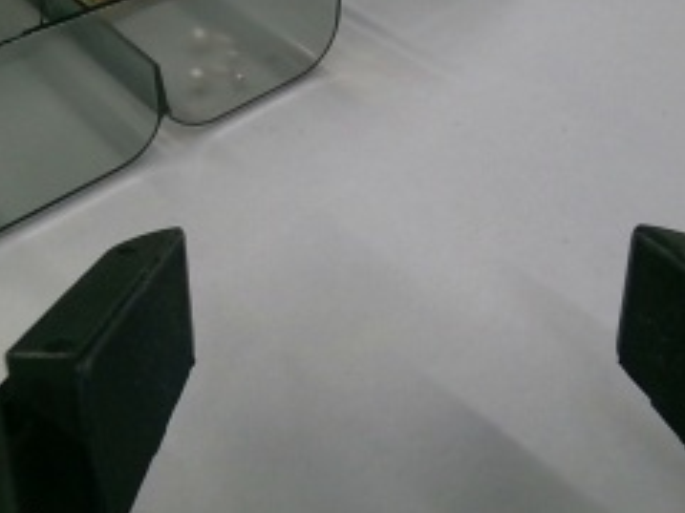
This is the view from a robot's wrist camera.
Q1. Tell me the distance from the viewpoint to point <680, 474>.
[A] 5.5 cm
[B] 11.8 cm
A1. B

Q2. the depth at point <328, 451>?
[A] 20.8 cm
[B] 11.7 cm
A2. B

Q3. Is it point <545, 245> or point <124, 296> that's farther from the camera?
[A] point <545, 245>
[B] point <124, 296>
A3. A

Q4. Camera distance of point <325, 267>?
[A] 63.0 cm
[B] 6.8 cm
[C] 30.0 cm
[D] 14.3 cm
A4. D

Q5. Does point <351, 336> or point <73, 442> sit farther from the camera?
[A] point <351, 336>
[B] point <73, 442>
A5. A

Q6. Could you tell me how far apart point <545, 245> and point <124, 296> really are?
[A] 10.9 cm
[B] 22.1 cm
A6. A

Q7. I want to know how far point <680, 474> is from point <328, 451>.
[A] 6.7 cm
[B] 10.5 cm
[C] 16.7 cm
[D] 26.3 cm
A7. A

